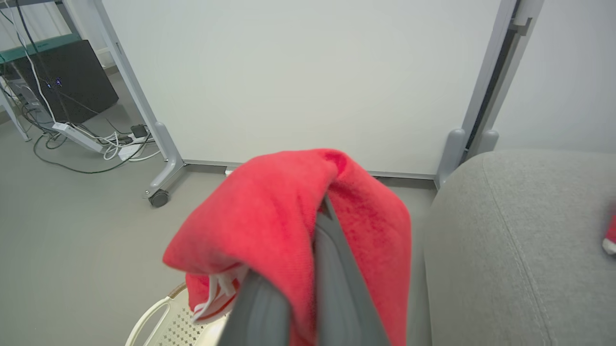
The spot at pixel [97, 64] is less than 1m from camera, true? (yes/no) no
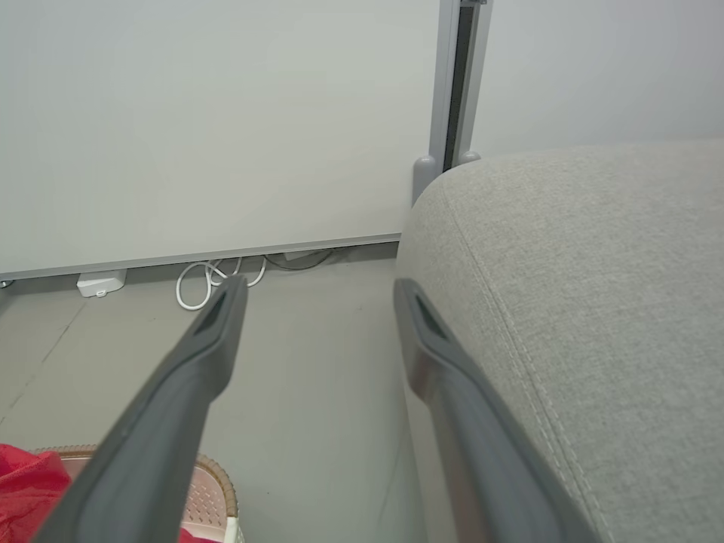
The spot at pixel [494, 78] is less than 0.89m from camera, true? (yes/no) yes
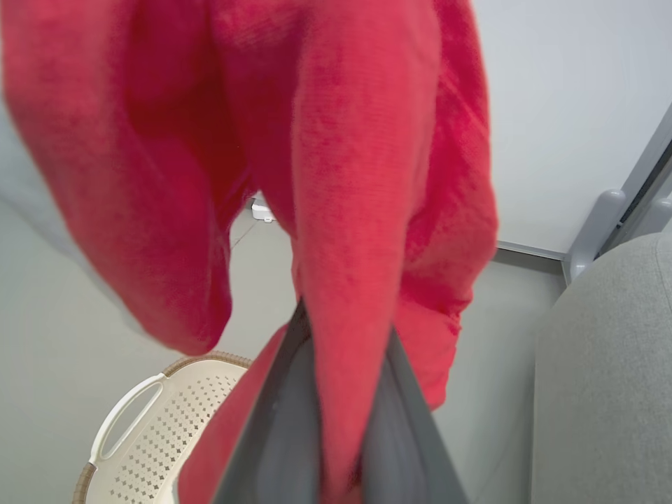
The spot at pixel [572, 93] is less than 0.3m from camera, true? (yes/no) no
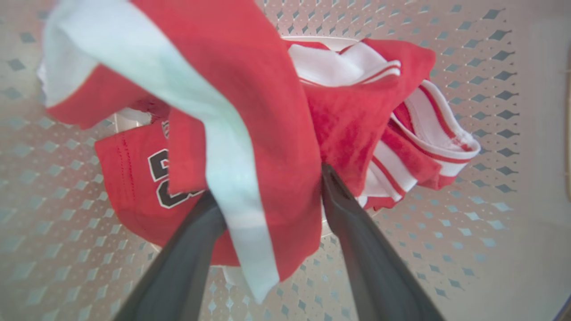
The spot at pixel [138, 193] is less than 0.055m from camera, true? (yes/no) no
